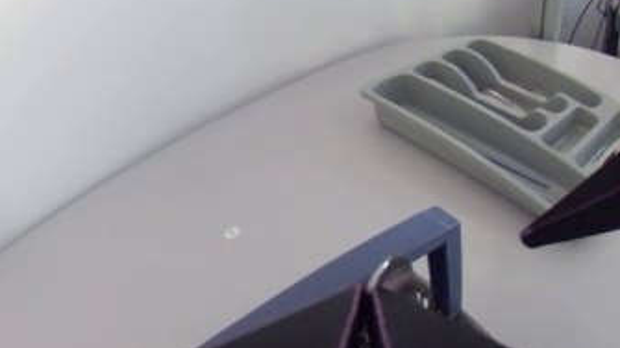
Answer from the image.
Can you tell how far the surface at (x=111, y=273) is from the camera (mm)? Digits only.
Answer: 483
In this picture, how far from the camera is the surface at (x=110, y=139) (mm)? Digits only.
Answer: 632
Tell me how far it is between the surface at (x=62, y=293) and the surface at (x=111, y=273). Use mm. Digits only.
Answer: 85
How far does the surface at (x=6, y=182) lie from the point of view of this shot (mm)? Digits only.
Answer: 545
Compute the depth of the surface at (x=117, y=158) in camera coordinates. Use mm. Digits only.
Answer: 653
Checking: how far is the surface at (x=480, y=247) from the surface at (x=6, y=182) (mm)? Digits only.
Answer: 686
